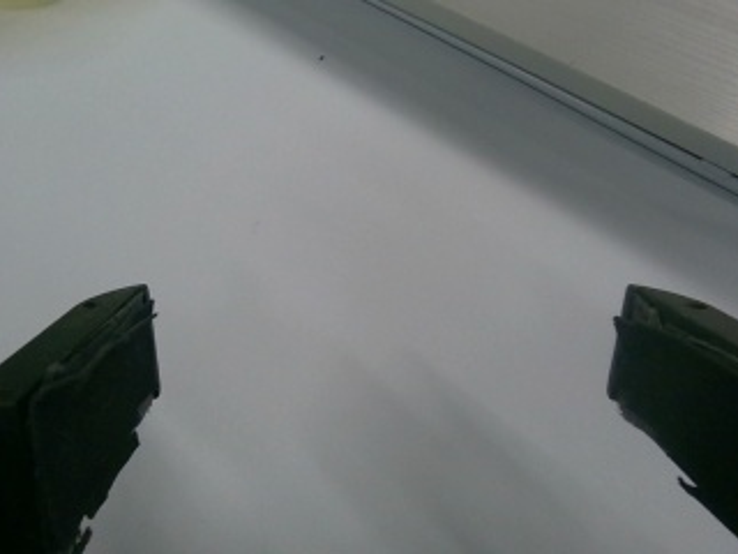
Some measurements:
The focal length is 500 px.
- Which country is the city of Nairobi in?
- Nairobi is in Kenya.
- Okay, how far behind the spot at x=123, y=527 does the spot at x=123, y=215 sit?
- 50 mm.
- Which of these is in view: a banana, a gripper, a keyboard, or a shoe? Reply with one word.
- Gripper
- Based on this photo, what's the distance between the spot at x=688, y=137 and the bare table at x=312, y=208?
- 131 mm.
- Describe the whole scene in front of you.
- I'm looking down at a plain, pale surface with soft shadows across it, and my two dark gripper fingers are open on either side. A light-coloured, raised edge or panel runs across the upper right corner. A bit of something yellowish just shows at the top left, and there is a tiny dark speck on the surface.
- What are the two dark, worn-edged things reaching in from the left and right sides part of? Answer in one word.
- Gripper
